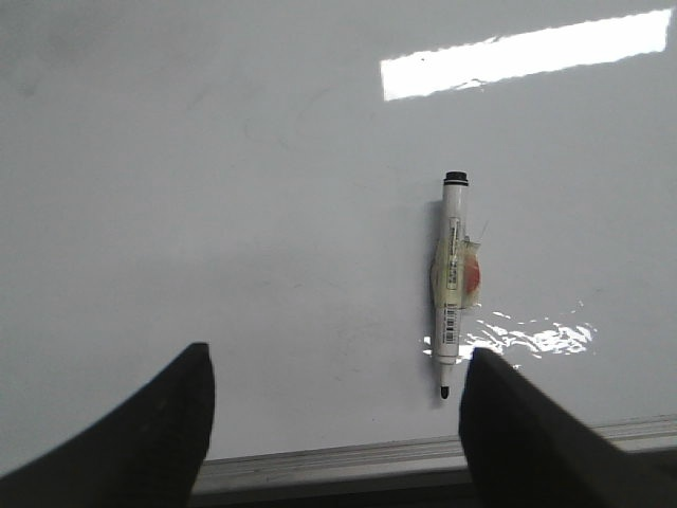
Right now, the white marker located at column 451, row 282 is 21 cm from the gripper tips.
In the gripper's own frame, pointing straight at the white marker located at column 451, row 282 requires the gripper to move down.
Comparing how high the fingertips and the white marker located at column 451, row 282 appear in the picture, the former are lower.
